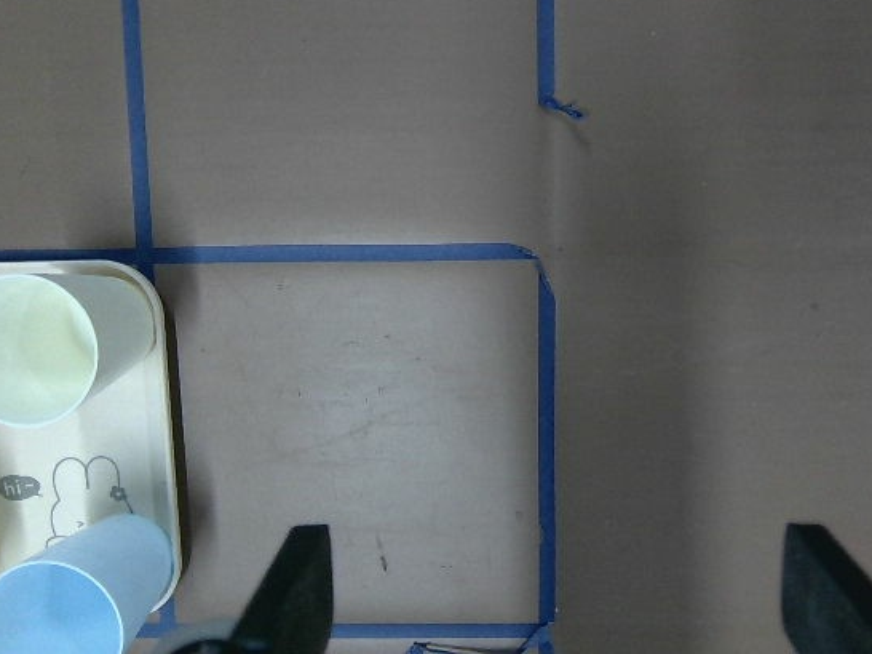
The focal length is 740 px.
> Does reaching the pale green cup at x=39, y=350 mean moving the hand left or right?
Left, no doubt.
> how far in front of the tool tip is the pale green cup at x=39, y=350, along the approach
About 10.3 in, forward only.
